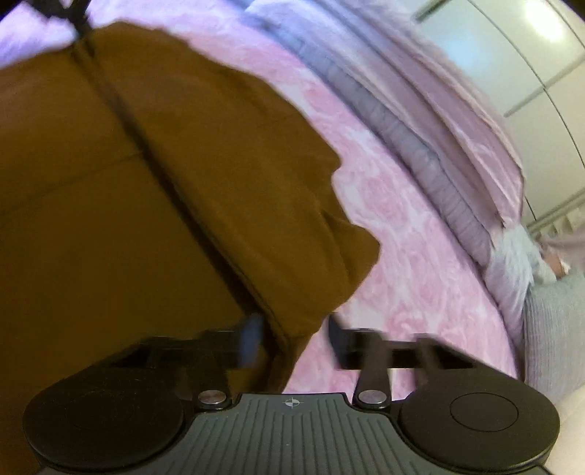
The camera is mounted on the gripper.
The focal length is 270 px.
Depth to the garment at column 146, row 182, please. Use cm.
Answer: 16.8 cm
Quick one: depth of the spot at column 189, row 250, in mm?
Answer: 172 mm
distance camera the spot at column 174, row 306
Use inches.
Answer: 5.9 in
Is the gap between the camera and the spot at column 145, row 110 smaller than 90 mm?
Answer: no
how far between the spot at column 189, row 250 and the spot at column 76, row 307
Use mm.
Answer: 84 mm
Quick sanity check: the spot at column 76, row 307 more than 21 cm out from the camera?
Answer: no
